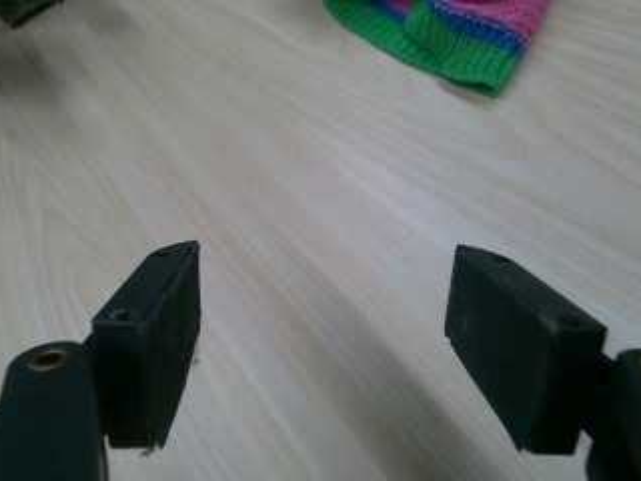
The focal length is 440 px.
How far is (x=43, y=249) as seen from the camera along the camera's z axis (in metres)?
0.198

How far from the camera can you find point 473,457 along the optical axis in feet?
0.408

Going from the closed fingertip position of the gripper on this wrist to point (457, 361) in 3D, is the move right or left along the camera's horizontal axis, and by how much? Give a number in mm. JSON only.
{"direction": "right", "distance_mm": 43}

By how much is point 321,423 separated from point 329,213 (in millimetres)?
78

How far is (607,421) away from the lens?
67 mm

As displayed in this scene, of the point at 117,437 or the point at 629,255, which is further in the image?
the point at 629,255

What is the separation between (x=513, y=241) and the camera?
153mm

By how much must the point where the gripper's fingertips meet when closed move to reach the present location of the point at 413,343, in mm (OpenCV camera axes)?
(31, 27, 30)

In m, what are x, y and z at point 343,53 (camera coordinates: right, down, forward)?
(0.011, -0.094, 0.220)

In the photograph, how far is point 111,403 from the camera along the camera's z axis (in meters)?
0.066

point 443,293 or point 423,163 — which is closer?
point 443,293

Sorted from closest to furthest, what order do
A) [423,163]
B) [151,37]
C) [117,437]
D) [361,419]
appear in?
[117,437]
[361,419]
[423,163]
[151,37]

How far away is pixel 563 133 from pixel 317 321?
0.115m

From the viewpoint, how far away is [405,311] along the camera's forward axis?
0.488ft

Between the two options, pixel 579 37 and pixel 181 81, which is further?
pixel 181 81

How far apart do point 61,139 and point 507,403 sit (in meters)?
0.256

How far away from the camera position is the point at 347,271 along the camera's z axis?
160mm

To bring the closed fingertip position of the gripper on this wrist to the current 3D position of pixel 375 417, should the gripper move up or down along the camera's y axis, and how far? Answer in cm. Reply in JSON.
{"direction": "down", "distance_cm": 4.8}

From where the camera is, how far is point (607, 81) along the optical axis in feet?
0.585

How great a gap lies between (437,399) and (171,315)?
0.297 feet

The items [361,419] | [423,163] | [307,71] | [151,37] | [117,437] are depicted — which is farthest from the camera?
[151,37]

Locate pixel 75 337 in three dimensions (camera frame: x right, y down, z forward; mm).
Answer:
(-100, 40, 169)

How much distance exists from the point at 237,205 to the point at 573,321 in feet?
0.461

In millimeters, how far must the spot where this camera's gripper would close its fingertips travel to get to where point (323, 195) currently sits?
71

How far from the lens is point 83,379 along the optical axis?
0.192ft

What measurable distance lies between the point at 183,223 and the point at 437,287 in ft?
0.357

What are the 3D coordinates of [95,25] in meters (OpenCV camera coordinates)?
(-0.160, -0.153, 0.293)
